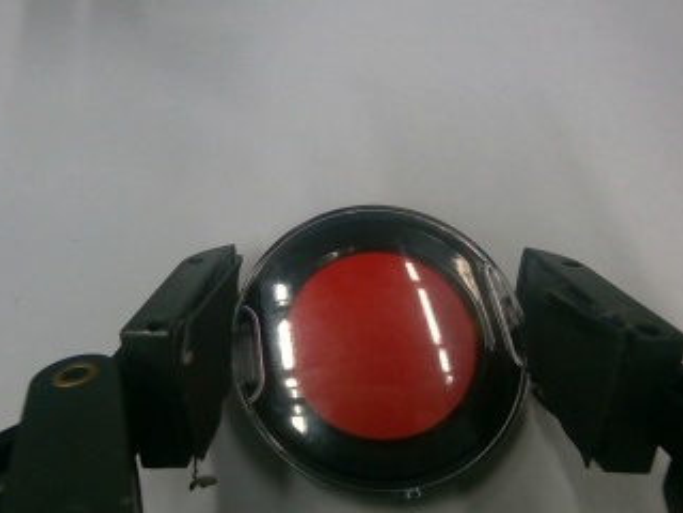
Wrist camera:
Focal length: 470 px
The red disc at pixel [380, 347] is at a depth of 9.5 centimetres.
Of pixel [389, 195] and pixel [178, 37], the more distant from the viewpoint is pixel [178, 37].
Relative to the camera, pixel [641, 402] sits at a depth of 6.4 centimetres.
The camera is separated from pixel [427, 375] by 9.2 centimetres.
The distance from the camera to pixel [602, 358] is 6.6 centimetres.
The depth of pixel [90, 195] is 12.0 centimetres.
